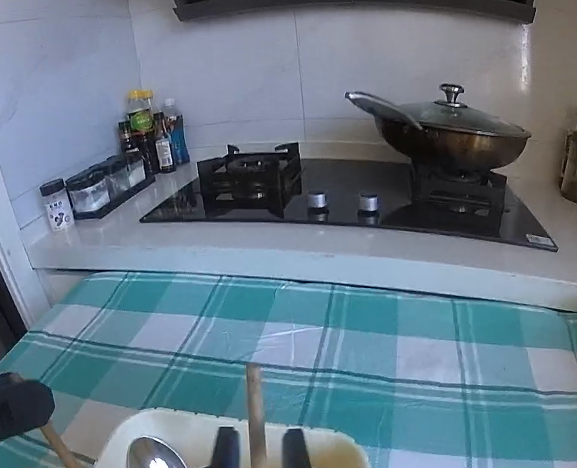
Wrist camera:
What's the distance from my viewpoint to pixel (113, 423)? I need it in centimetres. 35.7 cm
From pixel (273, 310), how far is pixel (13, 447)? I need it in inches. 14.9 in
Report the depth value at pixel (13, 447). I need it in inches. 12.5 in
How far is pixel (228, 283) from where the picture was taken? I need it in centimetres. 58.9 cm
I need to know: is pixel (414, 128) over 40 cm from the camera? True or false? True
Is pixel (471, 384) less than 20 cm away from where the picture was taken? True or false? False
